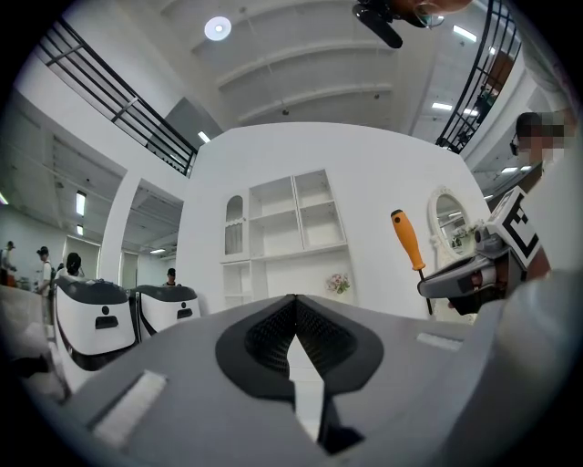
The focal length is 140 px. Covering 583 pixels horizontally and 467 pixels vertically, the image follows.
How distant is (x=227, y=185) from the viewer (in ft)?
5.091

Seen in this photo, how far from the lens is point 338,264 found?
1021mm

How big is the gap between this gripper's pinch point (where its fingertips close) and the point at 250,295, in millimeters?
929

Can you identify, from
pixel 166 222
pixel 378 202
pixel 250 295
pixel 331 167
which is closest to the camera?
pixel 250 295

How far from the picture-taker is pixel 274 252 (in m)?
1.178

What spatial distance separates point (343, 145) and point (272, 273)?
4.868 ft

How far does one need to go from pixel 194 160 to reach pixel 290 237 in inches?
99.34

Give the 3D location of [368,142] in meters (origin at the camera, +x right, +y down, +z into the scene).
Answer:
(0.821, -0.970, 1.236)

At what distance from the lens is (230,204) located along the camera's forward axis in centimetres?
113.6

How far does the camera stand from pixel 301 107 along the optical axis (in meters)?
3.460

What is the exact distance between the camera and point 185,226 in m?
1.601

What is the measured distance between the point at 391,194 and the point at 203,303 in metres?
2.121

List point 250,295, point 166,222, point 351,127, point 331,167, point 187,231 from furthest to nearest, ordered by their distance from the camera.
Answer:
point 166,222
point 187,231
point 351,127
point 331,167
point 250,295

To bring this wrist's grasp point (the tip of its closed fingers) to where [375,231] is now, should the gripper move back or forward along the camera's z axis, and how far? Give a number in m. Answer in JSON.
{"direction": "forward", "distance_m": 0.883}

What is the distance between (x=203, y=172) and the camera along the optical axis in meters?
1.816

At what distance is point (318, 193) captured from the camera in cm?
122.4

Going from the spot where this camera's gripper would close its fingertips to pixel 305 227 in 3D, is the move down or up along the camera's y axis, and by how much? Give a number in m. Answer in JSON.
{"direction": "up", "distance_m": 0.087}

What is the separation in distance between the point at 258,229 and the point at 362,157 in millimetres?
1237

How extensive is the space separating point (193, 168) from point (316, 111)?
399.4 centimetres

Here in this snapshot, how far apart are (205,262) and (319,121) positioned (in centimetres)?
488.8

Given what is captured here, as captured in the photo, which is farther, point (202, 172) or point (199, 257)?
point (202, 172)

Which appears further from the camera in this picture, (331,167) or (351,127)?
(351,127)

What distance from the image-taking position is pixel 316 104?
340.0 centimetres

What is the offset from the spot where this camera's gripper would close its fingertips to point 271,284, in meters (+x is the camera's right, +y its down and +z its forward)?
(-0.195, 0.391, 0.999)

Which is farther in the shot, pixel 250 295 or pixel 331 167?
pixel 331 167

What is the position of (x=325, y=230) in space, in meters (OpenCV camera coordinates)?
(0.268, -0.010, 1.115)

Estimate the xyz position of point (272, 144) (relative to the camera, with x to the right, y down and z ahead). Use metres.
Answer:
(-0.257, -1.100, 1.558)
